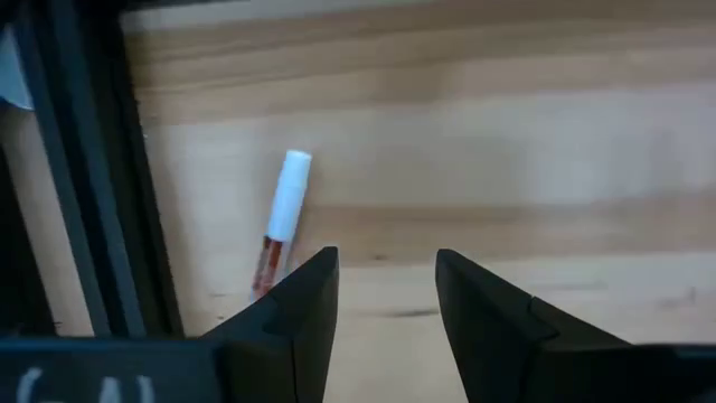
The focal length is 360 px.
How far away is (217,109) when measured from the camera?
0.394 feet

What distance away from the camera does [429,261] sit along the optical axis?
12.8 centimetres

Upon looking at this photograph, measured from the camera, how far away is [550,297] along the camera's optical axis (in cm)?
12.8

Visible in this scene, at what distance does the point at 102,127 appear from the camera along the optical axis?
0.356ft

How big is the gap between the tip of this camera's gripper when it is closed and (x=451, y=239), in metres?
0.027

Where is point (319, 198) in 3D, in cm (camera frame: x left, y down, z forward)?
(1.4, -0.2, 12.5)

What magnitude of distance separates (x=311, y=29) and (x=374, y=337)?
0.358 feet

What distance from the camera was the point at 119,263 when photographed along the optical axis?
0.119 meters

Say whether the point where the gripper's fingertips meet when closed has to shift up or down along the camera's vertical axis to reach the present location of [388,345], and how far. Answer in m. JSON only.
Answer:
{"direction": "down", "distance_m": 0.034}

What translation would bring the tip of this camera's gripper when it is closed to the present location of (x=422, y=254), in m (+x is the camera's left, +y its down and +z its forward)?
(-0.011, -0.002, 0.018)

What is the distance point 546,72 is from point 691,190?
62 mm

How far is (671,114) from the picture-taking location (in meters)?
0.111

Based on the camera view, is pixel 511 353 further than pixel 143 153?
No

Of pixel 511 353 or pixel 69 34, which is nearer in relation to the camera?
pixel 511 353

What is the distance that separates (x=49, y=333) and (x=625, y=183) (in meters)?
0.222

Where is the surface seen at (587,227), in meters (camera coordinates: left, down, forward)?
(-0.076, 0.007, 0.121)

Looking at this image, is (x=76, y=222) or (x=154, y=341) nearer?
(x=154, y=341)

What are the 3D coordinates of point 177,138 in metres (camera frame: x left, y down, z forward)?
(0.063, -0.023, 0.123)

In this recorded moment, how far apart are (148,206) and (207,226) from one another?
0.021m

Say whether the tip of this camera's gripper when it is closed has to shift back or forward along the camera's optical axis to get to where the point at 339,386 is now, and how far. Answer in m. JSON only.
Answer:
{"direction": "forward", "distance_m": 0.033}

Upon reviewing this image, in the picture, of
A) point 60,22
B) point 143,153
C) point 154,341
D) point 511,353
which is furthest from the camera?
point 143,153

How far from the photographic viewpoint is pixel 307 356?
6.6cm

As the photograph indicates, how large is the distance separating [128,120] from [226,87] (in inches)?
1.31

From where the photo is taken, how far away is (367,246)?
128 millimetres

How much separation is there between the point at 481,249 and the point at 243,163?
0.286ft

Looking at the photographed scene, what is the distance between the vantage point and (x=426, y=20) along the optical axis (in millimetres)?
110

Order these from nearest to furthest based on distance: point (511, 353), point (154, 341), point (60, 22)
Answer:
point (154, 341) < point (511, 353) < point (60, 22)
